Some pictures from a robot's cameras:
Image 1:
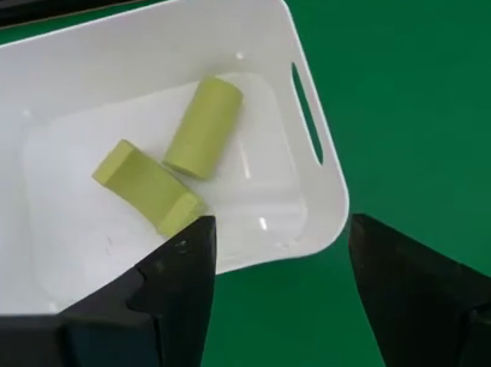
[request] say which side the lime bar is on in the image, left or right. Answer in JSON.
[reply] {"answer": "left"}
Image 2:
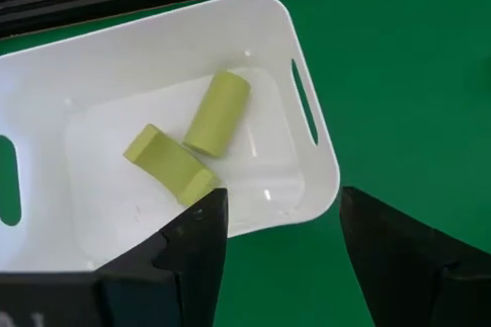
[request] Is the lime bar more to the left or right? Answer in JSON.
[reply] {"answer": "left"}
